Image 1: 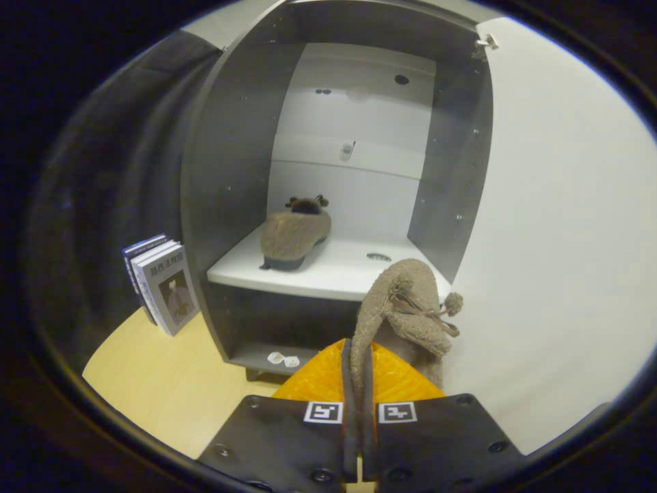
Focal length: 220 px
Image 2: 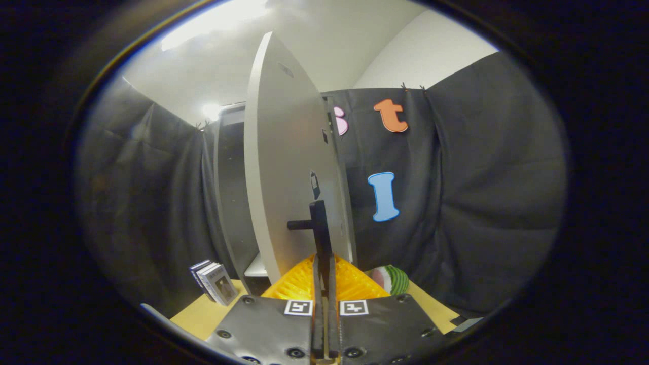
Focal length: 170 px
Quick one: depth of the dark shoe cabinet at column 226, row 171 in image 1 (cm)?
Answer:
27.5
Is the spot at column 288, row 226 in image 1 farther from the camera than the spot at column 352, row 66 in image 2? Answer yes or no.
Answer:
No
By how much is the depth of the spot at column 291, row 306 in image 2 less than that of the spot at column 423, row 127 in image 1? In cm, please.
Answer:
36.9
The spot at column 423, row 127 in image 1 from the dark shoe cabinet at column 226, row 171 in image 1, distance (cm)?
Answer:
44.6
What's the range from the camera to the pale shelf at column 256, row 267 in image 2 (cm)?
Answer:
46.1
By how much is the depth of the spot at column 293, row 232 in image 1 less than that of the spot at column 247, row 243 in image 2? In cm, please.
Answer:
24.0
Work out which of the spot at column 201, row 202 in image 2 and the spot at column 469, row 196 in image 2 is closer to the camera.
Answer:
spot at column 469, row 196 in image 2
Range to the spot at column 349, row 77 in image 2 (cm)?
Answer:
168.5
